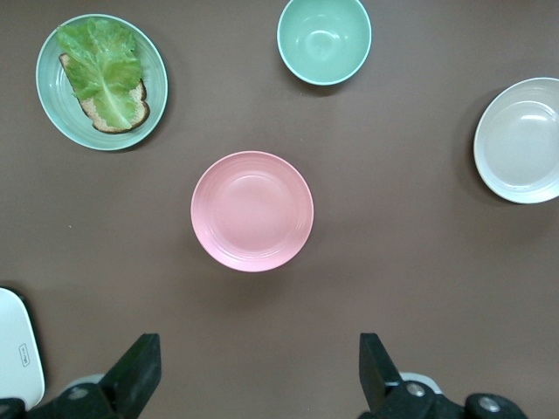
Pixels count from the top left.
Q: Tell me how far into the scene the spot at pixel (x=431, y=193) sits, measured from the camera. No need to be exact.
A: approx. 565 mm
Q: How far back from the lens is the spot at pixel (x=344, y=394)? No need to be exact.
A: approx. 622 mm
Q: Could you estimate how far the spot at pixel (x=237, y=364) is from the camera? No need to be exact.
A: approx. 611 mm
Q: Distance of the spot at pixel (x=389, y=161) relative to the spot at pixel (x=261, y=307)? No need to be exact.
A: approx. 331 mm
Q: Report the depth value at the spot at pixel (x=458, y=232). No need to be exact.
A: approx. 576 mm
